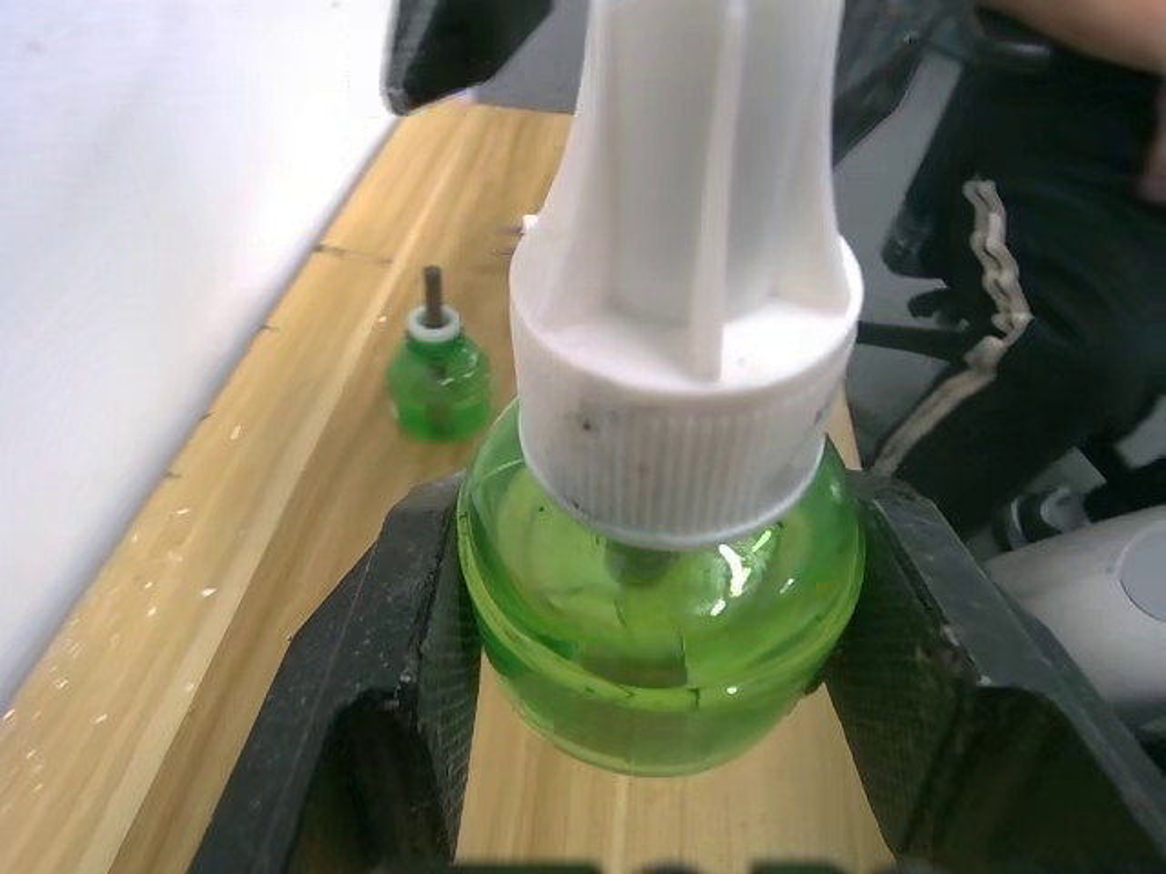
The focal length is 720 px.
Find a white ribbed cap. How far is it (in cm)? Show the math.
Pixel: (669, 419)
Opposite edges: (512, 274), (859, 274)
Apparent size = 859 - 512 = 347 px
True size: about 2.8 cm
Distance from the camera = focal length * true size / apparent size = 720 * 2.8 / 347 = 5.8 cm
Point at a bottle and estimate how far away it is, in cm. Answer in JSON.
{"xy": [662, 532], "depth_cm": 6.1}
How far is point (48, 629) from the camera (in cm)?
25.3
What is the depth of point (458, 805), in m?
0.070
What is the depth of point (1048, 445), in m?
0.853
